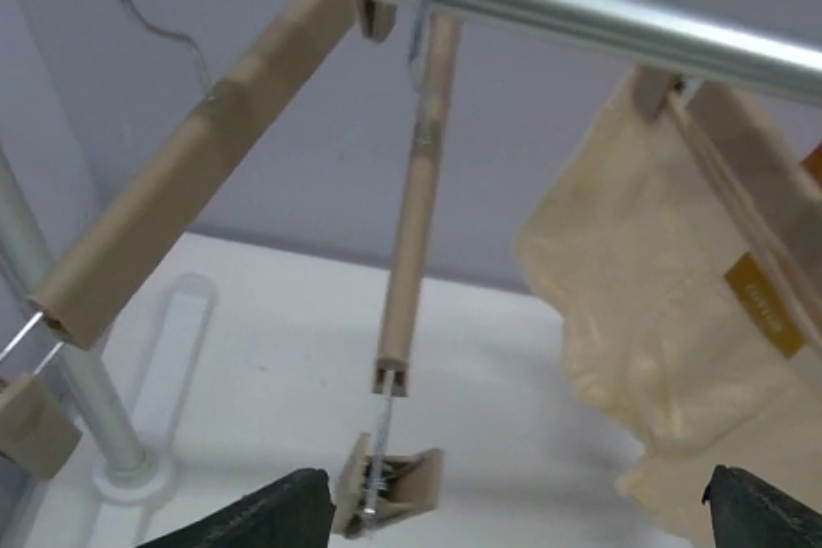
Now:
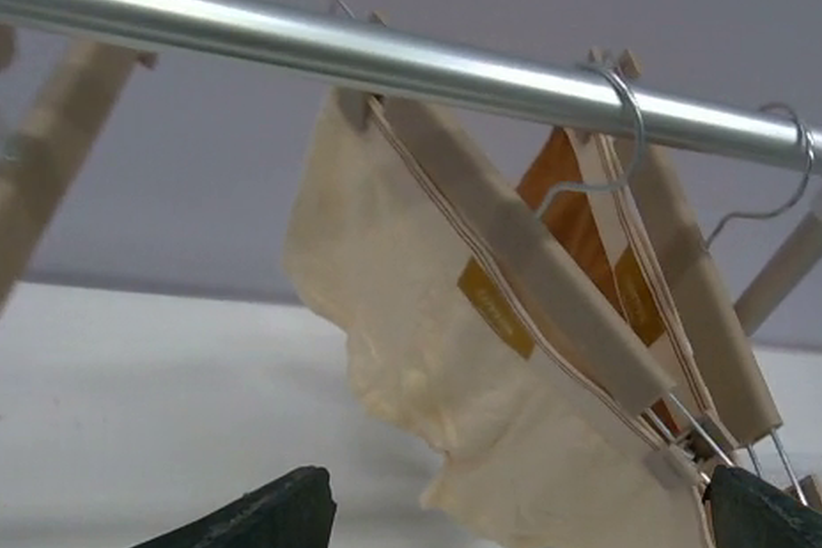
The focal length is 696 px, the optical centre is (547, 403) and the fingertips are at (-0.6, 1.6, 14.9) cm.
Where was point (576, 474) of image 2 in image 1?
[816, 479]
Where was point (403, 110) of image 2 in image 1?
[715, 104]
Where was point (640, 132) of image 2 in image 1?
out of view
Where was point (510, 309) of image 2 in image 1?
[783, 306]
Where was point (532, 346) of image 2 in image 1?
[800, 345]
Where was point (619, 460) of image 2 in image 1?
out of view
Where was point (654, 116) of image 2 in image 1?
out of view
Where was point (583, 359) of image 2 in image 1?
out of view
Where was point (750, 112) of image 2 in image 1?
out of view
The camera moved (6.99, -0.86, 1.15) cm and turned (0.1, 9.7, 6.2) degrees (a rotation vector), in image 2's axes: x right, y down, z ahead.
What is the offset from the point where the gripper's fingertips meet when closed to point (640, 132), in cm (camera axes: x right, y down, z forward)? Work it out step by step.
Same point in image 1: out of view, so can't triangulate
Depth ≈ 24.7 cm
Right of the camera = (x − centre x) × depth ÷ focal length = (640 − 547) × 24.7 ÷ 696 = 3.3 cm
Down from the camera = (y − centre y) × depth ÷ focal length = (132 − 403) × 24.7 ÷ 696 = -9.6 cm
Offset = (right, down, depth) − fingertips = (3.3, -9.6, 24.7) − (-0.6, 1.6, 14.9) = (3.9, -11.2, 9.8) cm
Between the fingers? no
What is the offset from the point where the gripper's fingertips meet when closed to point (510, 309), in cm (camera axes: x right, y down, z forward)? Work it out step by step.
Same point in image 1: (783, 306)
Lens distortion: small
Without the rotation = (783, 306) rotated by (-0.1, -9.7, -6.2) degrees = (647, 293)
Shift in x = 647 − 510 = 137 px
Pixels from centre = 647 − 547 = 100 px
Depth = (focal length × move right − pixels from centre × move ahead) ÷ shift = (696 × 6.99 − 100 × 1.15) ÷ 137 = (4865.04 − 115) ÷ 137 = 4750.04 ÷ 137 = 34.7 cm
Right of the camera = (x − centre x) × depth ÷ focal length = (510 − 547) × 34.7 ÷ 696 = -1.8 cm
Down from the camera = (y − centre y) × depth ÷ focal length = (309 − 403) × 34.7 ÷ 696 = -4.7 cm
Offset = (right, down, depth) − fingertips = (-1.8, -4.7, 34.7) − (-0.6, 1.6, 14.9) = (-1.2, -6.3, 19.8) cm
Between the fingers? no
